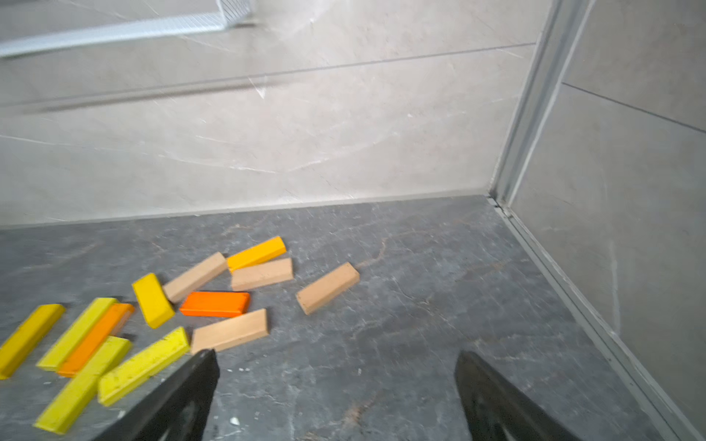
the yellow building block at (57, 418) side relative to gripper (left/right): left
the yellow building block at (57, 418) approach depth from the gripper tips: 79 millimeters
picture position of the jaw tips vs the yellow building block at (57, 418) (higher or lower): higher
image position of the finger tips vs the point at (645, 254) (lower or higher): lower
